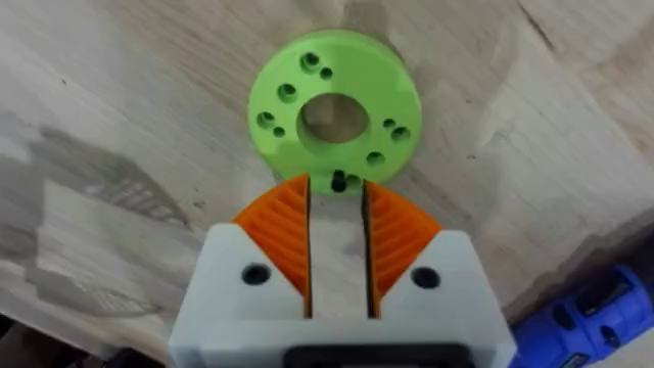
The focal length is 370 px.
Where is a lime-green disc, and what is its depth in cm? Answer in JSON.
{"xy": [334, 61], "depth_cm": 17.0}
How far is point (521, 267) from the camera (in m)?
0.26
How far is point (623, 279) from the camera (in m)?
0.22
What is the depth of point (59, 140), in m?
0.23
